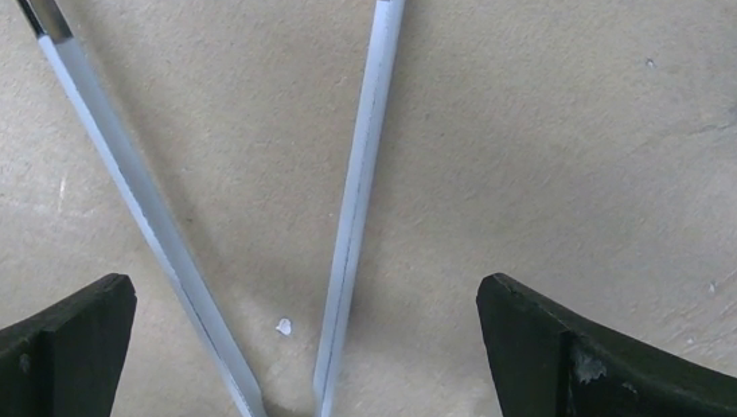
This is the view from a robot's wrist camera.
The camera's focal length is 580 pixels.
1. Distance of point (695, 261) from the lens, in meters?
0.203 m
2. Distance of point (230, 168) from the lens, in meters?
0.174 m
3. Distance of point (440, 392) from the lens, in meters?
0.202 m
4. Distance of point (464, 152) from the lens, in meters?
0.183 m
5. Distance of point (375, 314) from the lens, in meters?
0.192 m
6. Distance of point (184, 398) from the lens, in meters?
0.190 m
